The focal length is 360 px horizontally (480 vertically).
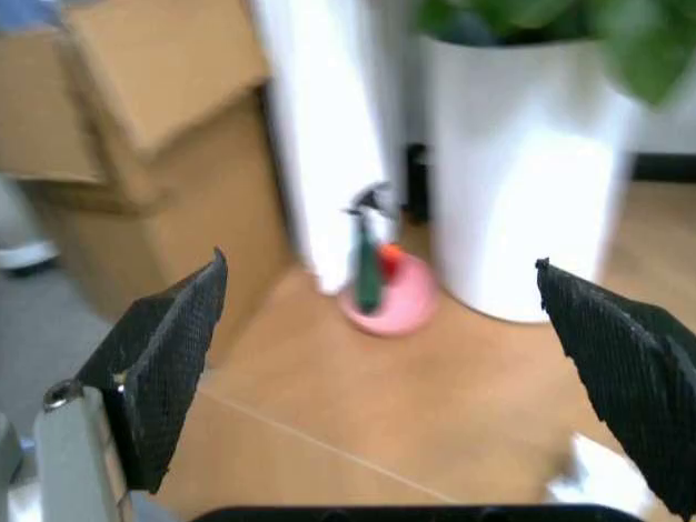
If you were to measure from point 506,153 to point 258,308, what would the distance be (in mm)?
619

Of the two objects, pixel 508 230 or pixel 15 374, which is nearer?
pixel 508 230

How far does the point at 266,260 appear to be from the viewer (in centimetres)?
92.0

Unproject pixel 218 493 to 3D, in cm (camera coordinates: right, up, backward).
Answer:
(-22.3, -30.0, -60.7)

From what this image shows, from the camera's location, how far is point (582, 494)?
0.491 m

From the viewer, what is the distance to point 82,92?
0.526m

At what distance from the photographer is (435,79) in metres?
0.660

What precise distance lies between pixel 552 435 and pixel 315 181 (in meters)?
0.563

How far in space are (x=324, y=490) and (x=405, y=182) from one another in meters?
0.732

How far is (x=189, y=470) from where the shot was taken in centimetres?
64.1

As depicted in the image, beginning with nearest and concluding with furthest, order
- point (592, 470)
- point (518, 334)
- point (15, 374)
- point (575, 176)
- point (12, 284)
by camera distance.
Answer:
point (592, 470), point (575, 176), point (518, 334), point (15, 374), point (12, 284)

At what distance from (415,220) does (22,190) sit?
0.966 m

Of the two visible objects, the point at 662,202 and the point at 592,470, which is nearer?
the point at 592,470

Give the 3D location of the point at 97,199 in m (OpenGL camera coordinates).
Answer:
(-0.462, 0.085, -0.649)

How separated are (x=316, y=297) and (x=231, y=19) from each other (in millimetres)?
491

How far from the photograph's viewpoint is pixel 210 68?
25.77 inches

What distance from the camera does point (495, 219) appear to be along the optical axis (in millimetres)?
659

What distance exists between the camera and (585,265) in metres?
0.678

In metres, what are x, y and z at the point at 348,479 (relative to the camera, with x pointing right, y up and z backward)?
(0.000, -0.270, -0.589)

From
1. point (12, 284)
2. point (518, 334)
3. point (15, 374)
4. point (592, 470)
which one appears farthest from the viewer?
point (12, 284)

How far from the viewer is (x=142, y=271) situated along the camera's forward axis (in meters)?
0.713

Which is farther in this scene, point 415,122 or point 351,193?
point 415,122

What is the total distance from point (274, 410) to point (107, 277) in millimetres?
460
